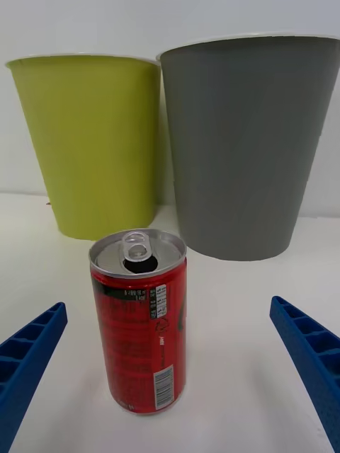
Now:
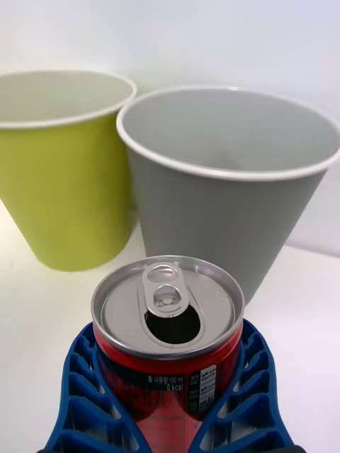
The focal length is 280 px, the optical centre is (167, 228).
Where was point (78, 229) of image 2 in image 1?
[112, 179]
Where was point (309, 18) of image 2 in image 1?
out of view
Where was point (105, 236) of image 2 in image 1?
[135, 194]
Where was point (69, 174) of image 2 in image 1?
[111, 109]
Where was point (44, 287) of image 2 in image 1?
[73, 248]
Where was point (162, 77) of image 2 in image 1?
hidden
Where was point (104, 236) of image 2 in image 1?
[134, 195]
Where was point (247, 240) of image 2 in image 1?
[282, 122]
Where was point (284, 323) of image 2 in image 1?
[327, 257]
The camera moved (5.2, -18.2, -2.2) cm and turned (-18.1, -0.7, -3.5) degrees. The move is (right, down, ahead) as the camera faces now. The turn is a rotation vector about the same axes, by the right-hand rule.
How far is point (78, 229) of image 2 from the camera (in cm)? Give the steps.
Match in image 1: (112, 179)
Lens distortion: small
Corrected for the turn = (112, 179) rotated by (18.1, 0.7, 3.5) degrees = (116, 76)
Parallax in y = 76 - 229 = -153 px
Pixels from centre = 76 - 228 = -152 px
Depth = (focal length * move down - pixels from centre * move ahead) / parallax = (280 * (-18.2) - (-152) * (-2.2)) / (-153) = (-5096 - 334.4) / (-153) = -5430.4 / (-153) = 35.5 cm
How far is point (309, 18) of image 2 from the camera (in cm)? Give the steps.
Match in image 1: out of view, so can't triangulate
Depth ≈ 27.1 cm
